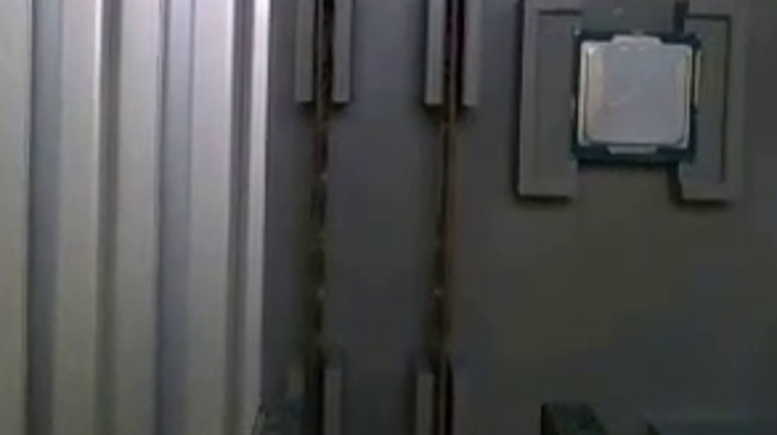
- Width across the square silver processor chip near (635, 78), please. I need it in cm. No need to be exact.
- That'd be about 3 cm.
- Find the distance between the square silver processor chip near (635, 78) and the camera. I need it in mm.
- Close to 298 mm.
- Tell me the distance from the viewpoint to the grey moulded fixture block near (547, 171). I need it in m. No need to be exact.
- Around 0.30 m.
